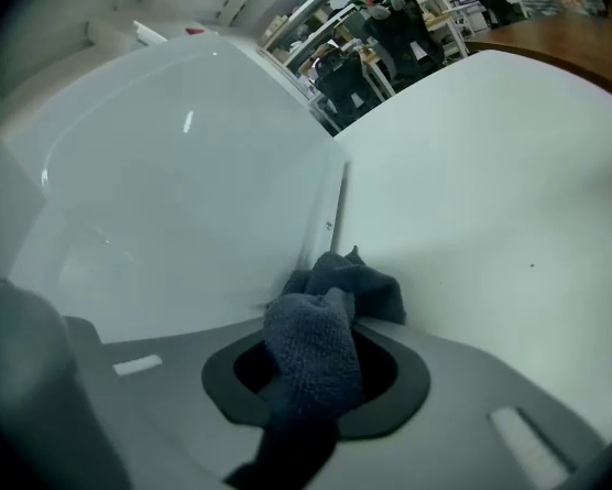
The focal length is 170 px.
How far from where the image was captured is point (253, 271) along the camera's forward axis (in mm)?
142

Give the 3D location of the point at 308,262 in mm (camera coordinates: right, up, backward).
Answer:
(3, -18, -169)

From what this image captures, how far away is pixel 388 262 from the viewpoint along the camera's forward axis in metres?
0.15

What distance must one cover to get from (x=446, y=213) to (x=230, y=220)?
0.630 feet

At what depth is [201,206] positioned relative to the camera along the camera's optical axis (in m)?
0.13

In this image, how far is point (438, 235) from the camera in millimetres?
120

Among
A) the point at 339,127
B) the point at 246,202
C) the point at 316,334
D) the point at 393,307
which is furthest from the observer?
the point at 339,127

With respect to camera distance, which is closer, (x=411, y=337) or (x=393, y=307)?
(x=411, y=337)

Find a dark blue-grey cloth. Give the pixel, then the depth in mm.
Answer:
(330, 328), 66 mm

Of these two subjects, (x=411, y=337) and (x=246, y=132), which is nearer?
(x=411, y=337)

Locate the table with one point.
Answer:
[500,175]

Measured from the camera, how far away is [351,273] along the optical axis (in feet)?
0.34

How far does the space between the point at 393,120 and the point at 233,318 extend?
13.44 inches

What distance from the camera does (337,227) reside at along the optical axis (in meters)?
0.22

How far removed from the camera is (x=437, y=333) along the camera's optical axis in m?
0.10

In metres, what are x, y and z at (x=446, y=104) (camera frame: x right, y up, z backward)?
(0.193, 0.196, -0.137)

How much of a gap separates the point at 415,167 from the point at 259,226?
18.3cm

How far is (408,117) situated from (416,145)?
0.07 metres

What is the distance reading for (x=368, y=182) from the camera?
20.5 cm
